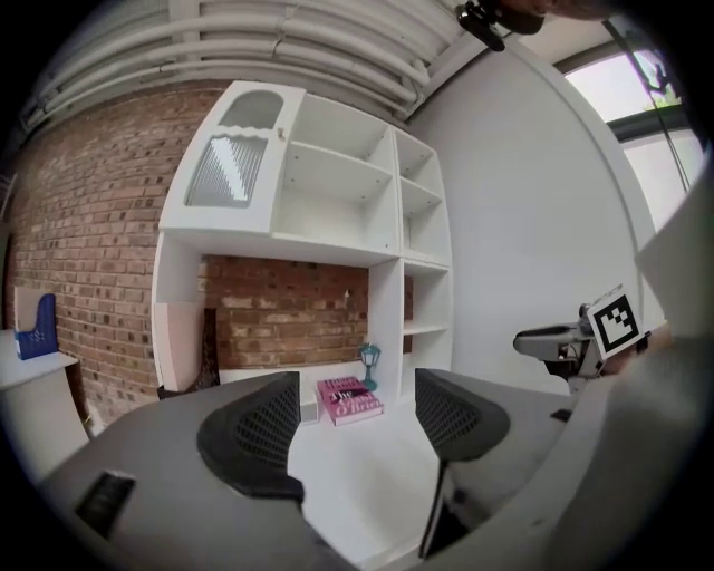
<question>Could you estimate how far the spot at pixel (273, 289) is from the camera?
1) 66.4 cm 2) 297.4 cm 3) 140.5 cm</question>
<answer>1)</answer>
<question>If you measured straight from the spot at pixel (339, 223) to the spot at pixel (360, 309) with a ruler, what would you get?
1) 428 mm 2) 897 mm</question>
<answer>1)</answer>
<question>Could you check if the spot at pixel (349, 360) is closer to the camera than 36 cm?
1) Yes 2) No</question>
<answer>2)</answer>
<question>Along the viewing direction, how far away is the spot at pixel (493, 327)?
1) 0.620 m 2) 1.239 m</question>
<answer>1)</answer>
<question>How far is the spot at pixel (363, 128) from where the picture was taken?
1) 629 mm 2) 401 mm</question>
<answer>1)</answer>
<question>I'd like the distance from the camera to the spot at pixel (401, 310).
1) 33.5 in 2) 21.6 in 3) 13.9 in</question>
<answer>2)</answer>
